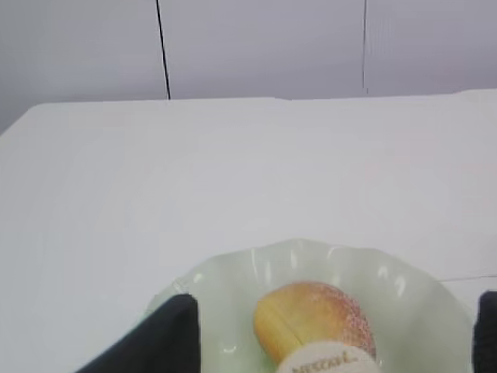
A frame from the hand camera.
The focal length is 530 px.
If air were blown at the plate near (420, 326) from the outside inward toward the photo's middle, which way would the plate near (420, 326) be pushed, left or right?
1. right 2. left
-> 2
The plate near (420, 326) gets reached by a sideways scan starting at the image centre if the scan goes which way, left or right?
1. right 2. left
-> 1
